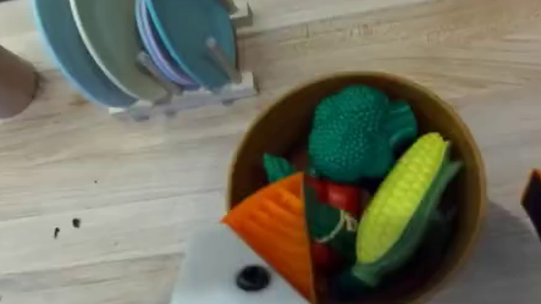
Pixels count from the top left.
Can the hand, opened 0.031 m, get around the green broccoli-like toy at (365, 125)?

no

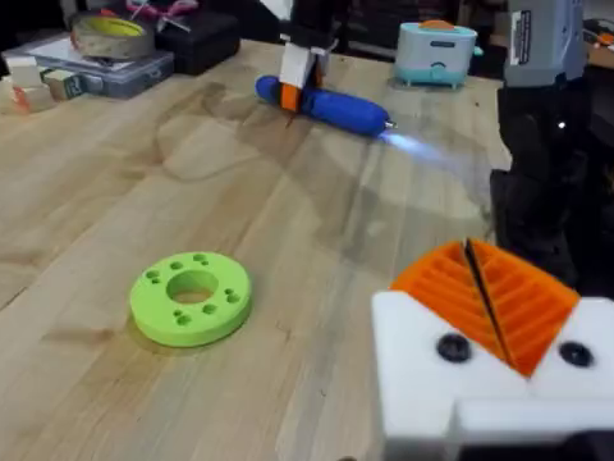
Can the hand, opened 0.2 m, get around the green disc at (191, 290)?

yes

